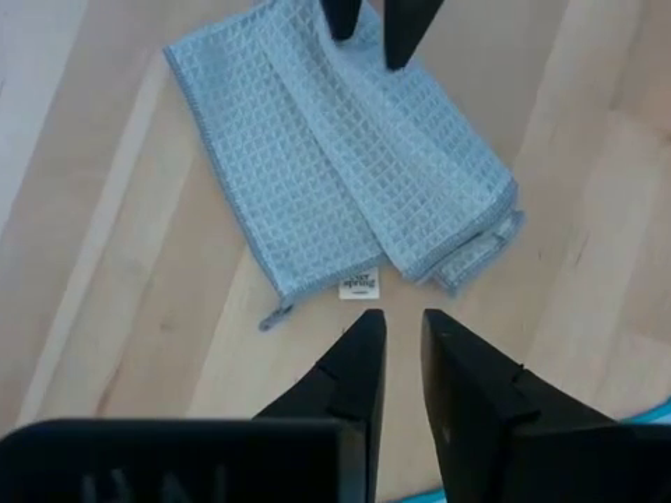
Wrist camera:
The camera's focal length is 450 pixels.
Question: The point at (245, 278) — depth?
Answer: 0.279 m

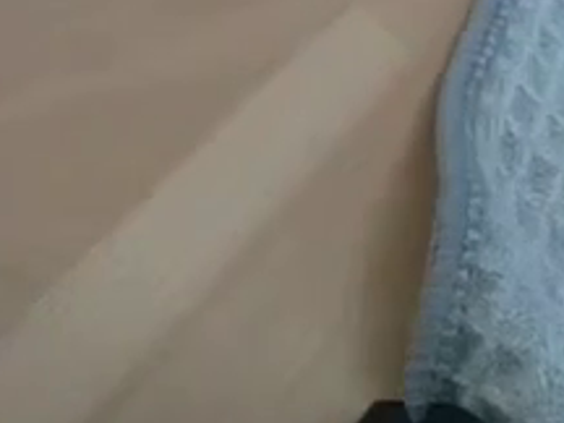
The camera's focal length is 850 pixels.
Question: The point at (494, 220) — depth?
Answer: 0.112 m

